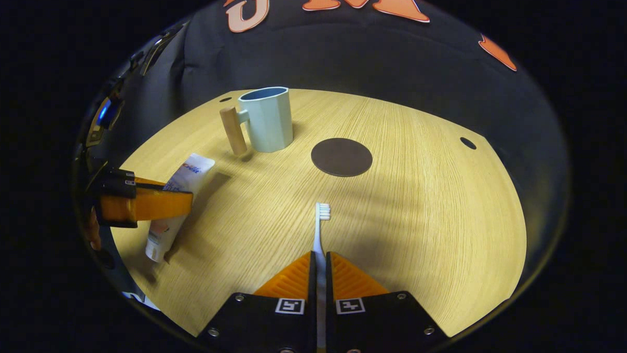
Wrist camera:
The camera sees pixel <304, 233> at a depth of 155 mm.
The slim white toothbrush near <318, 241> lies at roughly 145 mm from the camera.
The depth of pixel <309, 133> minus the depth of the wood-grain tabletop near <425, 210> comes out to 124 mm.
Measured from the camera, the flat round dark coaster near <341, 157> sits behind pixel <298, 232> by 81 mm.
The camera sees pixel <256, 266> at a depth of 129 mm.
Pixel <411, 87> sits 353 mm from the camera.
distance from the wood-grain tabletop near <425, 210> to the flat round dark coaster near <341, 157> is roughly 142 mm
